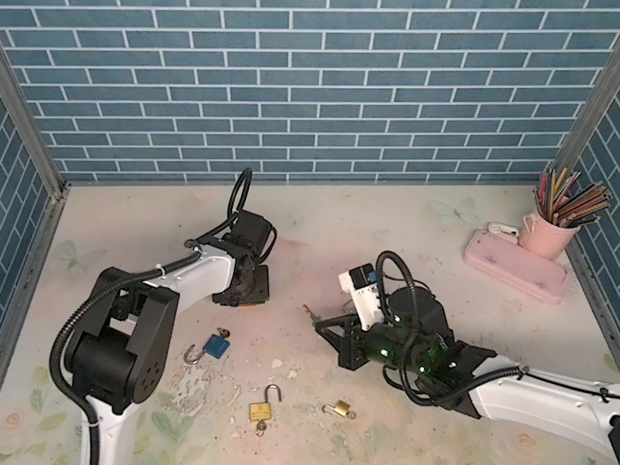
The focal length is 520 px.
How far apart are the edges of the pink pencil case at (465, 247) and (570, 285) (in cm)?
21.2
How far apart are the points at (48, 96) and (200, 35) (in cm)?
36.0
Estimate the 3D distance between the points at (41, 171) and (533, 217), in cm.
108.5
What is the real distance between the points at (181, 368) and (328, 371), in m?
0.264
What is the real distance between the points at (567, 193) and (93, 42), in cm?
97.2
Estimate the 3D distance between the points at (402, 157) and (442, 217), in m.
0.167
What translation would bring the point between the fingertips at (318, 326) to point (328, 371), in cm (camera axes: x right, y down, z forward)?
2.5, 9.9, 9.6
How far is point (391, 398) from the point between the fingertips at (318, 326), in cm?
20.0
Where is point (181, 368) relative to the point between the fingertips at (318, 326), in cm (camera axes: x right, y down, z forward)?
-23.9, 9.3, 9.6
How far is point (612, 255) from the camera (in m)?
1.062
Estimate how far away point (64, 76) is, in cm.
104.8
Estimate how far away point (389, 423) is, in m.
0.880
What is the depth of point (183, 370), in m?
0.940
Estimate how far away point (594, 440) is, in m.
0.501
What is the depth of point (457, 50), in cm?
101.0
